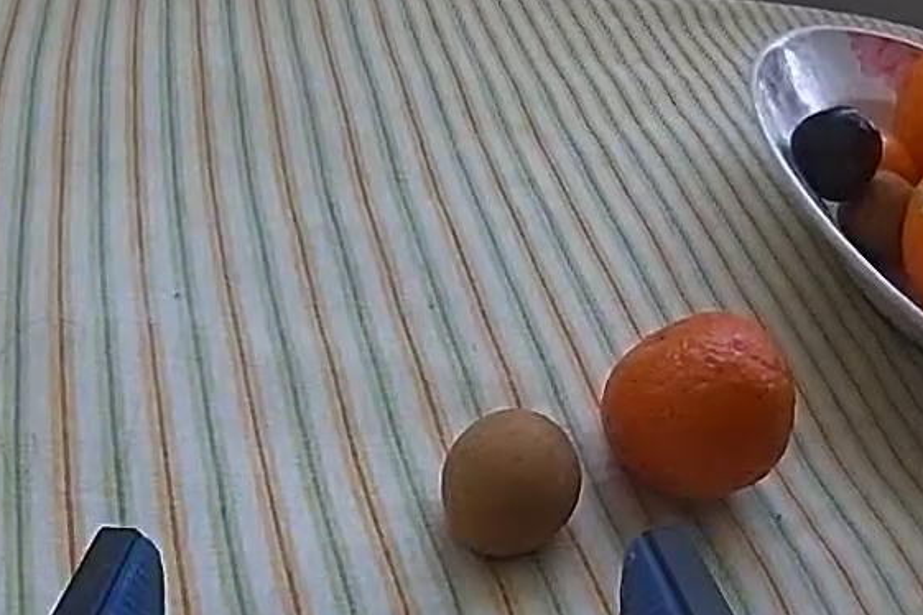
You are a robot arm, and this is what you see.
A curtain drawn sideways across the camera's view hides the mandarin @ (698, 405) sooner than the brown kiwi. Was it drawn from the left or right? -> right
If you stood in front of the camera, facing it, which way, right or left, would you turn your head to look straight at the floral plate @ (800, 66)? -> left
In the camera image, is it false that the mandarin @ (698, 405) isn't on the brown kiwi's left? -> no
